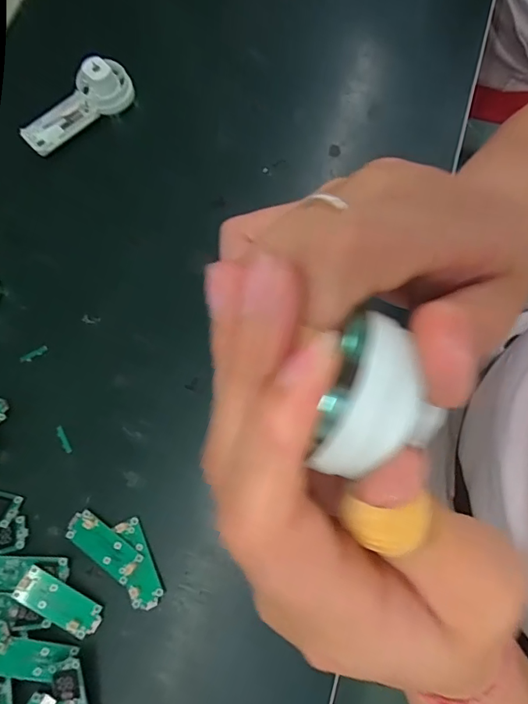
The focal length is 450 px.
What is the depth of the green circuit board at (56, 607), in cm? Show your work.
Opposite edges: (20, 580), (97, 628)
True span ≈ 5.3 cm
Apparent span = √((97 - 20)² + (628 - 580)²) = 91 px
Distance from the camera = focal length × true span / apparent span = 450 × 5.3 / 91 = 26.2 cm
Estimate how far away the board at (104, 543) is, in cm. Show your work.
Opposite edges: (71, 519), (133, 572)
True span ≈ 5.0 cm
Apparent span = √((133 - 71)² + (572 - 519)²) = 82 px
Distance from the camera = focal length × true span / apparent span = 450 × 5.0 / 82 = 27.4 cm
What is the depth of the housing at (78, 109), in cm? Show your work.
Opposite edges: (123, 67), (37, 153)
True span ≈ 9.4 cm
Apparent span = √((123 - 37)² + (153 - 67)²) = 122 px
Distance from the camera = focal length × true span / apparent span = 450 × 9.4 / 122 = 34.7 cm
